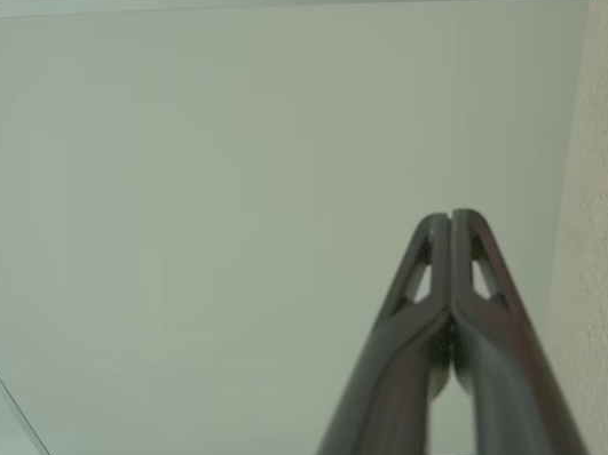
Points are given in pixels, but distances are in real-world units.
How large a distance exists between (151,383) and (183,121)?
0.507 metres

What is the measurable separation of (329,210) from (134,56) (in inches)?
12.48

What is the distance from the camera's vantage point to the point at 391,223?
83.4cm

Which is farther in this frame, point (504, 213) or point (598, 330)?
point (504, 213)

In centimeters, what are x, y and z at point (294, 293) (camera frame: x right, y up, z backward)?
(-0.9, -10.3, -92.3)

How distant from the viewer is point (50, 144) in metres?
0.799

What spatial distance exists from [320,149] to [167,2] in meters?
0.252

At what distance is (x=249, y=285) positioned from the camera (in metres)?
0.917

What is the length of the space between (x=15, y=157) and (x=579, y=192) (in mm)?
719

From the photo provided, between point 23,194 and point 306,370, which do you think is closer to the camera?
point 23,194

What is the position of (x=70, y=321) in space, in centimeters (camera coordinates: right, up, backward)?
(-35.1, -14.4, -98.5)

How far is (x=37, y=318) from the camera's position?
3.243 ft

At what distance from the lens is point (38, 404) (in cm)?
112.1

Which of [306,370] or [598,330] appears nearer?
[598,330]

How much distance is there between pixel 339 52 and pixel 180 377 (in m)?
0.636

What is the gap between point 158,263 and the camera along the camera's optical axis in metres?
0.901

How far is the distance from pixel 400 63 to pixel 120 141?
37.3 cm

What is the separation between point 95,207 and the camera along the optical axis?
0.851 meters

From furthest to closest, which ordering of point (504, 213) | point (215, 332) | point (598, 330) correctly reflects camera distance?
point (215, 332) → point (504, 213) → point (598, 330)

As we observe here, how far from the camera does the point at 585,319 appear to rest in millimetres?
365

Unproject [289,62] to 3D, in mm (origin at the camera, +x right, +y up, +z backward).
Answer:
(-16, 203, -704)

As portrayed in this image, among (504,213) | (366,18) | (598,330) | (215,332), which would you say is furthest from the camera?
(215,332)

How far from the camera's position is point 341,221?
0.837 meters
